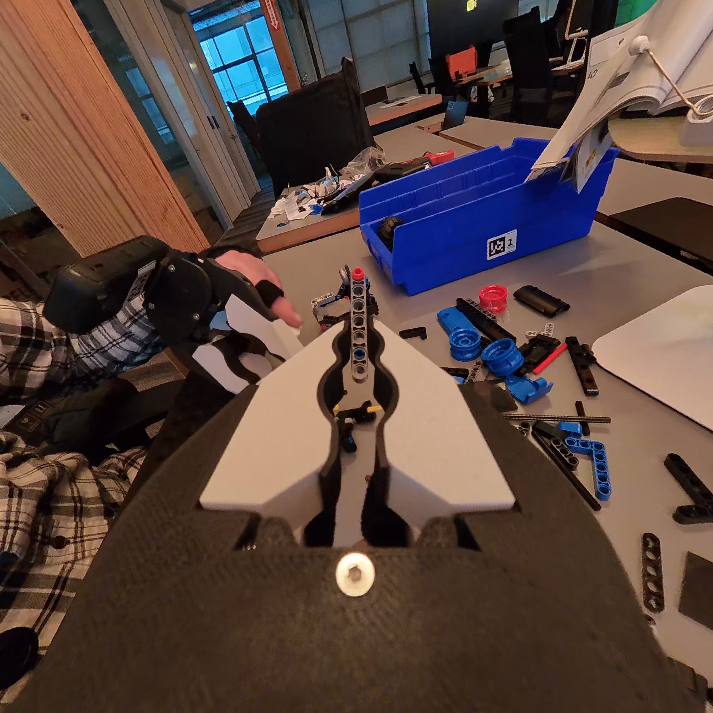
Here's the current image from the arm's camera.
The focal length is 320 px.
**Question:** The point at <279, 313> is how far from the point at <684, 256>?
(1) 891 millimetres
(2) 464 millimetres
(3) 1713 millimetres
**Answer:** 2

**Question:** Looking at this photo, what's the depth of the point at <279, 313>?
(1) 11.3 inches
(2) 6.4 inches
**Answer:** 1

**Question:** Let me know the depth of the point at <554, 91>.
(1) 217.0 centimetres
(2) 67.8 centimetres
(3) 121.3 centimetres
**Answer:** 1

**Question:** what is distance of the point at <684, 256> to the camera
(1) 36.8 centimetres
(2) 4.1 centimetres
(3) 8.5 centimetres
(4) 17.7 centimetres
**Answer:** 1

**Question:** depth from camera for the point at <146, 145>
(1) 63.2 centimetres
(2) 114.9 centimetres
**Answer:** 1

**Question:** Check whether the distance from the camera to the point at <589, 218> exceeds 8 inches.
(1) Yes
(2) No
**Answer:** 1

